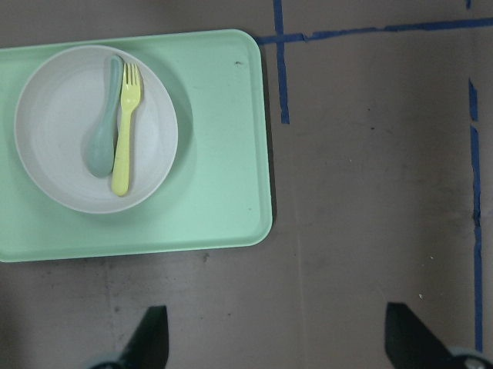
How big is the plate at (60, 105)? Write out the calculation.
Actual size ≈ 20.2 cm
Edge pixels: (96, 45), (96, 213)
Size in pixels = 213 - 45 = 168 px
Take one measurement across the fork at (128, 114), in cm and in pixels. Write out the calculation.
Actual size ≈ 16.1 cm
Edge pixels: (120, 195), (134, 64)
Size in pixels = √((134 - 120)² + (195 - 64)²) = 132 px
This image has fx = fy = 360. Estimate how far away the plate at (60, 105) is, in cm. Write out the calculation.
Depth = focal length × actual size / size in pixels = 360 × 20.2 / 168 = 43.3 cm
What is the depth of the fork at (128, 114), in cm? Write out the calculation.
Depth = focal length × actual size / size in pixels = 360 × 16.1 / 132 = 43.9 cm
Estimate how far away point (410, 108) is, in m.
0.44
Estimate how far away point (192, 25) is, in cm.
43.8
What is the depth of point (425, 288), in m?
0.47
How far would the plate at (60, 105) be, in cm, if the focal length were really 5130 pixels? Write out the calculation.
Depth = focal length × actual size / size in pixels = 5130 × 20.2 / 168 = 616.8 cm
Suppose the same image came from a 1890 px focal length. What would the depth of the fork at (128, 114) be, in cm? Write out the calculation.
Depth = focal length × actual size / size in pixels = 1890 × 16.1 / 132 = 230.5 cm
